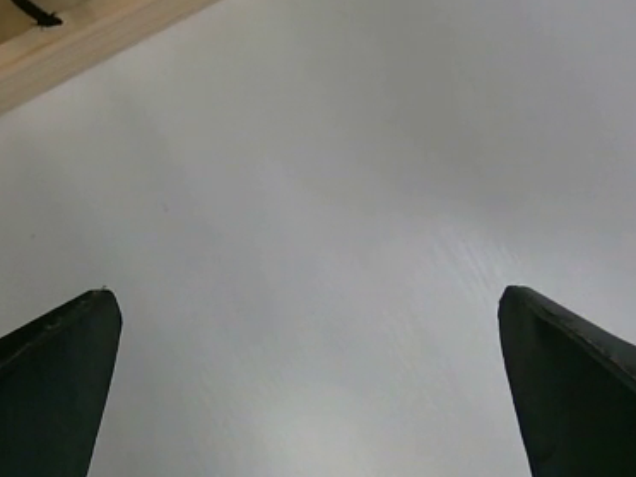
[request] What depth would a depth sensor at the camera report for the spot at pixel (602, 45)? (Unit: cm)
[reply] 48.4
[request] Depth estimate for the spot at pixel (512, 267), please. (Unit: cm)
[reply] 45.5
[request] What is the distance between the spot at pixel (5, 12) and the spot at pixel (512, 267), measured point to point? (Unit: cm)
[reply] 38.0
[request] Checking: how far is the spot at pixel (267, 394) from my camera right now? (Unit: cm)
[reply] 42.7
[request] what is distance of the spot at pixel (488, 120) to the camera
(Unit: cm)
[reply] 46.6
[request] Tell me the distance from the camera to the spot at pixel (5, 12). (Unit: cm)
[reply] 43.4
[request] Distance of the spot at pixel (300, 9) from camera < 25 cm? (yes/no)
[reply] no
